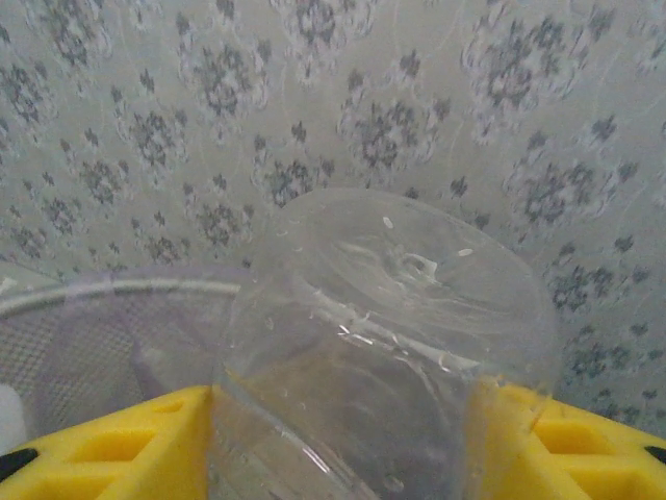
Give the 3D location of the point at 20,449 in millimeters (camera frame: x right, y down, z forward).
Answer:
(-50, 32, 64)

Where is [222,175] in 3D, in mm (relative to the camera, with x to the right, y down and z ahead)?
(-89, -60, 324)

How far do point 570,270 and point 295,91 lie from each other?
232 millimetres

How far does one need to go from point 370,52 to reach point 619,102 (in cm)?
14.0

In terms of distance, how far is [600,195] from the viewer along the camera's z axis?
0.830 ft

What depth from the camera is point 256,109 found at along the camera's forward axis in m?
0.280

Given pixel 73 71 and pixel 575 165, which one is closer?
pixel 575 165

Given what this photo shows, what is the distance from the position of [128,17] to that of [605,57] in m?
0.284

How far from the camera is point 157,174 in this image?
1.119 feet

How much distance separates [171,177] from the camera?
1.114 feet

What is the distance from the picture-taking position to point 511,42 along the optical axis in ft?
0.705

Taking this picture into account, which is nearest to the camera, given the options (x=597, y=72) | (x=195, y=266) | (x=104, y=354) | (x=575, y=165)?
(x=104, y=354)

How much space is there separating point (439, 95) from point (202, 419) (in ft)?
0.729

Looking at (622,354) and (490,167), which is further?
(622,354)

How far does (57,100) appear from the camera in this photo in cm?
32.0

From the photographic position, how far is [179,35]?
261 millimetres

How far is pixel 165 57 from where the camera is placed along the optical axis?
0.273 meters
